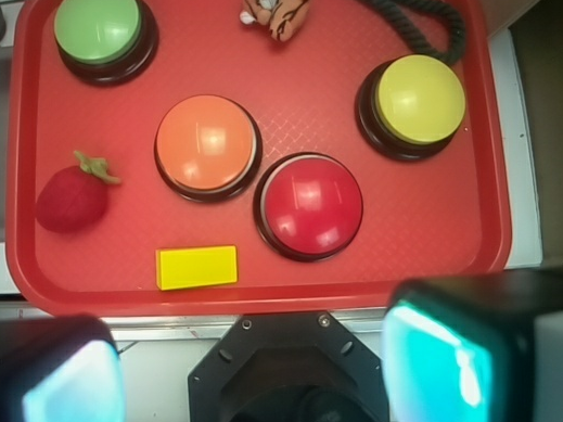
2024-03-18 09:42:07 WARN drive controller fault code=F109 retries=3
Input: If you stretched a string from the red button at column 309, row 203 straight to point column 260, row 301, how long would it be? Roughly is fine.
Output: roughly 8 cm
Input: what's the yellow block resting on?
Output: the yellow block is on the red tray.
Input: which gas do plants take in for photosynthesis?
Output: carbon dioxide
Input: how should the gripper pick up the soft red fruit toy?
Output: gently, without squashing it
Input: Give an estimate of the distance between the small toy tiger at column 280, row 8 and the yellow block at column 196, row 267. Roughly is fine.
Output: roughly 22 cm
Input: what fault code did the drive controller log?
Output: F109
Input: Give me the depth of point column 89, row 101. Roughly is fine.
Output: roughly 29 cm
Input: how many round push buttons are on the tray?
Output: four
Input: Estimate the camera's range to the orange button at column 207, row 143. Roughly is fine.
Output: roughly 26 cm
